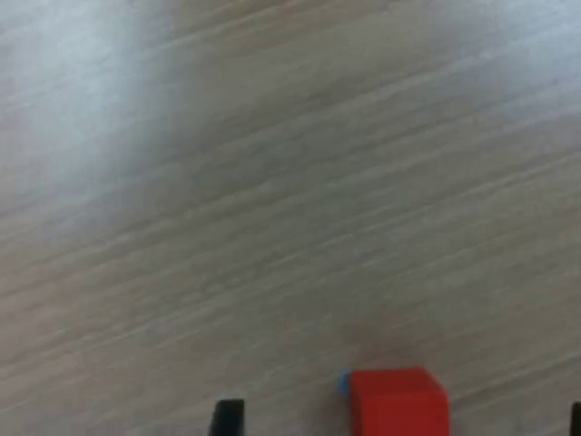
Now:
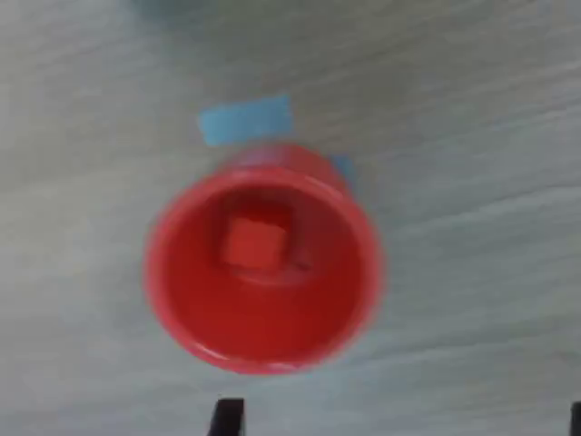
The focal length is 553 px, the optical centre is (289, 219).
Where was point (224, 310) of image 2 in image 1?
out of view
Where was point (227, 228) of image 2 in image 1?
out of view
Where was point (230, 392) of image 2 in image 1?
out of view
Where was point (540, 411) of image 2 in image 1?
out of view
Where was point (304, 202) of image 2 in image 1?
out of view
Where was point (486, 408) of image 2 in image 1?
out of view
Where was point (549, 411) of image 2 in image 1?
out of view
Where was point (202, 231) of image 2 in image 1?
out of view
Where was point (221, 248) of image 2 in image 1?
out of view
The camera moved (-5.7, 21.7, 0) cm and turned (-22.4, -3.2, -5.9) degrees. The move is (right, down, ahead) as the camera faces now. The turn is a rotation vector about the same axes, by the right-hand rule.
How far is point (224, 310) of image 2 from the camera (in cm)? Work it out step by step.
Match in image 1: out of view, so can't triangulate
Estimated depth ≈ 26.7 cm
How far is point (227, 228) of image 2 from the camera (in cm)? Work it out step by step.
Match in image 1: out of view, so can't triangulate
Estimated depth ≈ 29.0 cm
